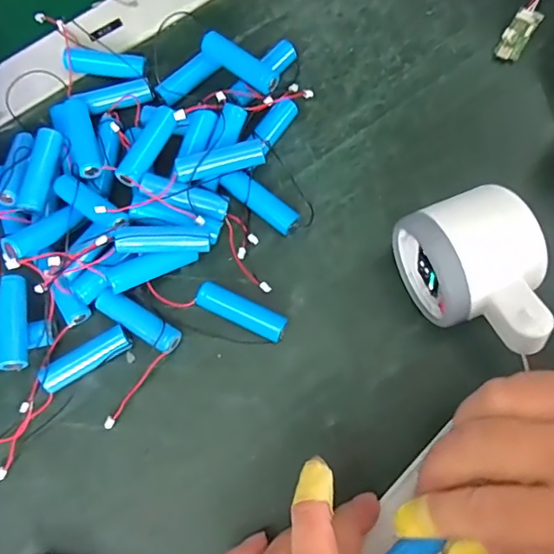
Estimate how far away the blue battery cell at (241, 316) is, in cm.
28.2
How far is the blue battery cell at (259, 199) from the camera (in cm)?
29.8
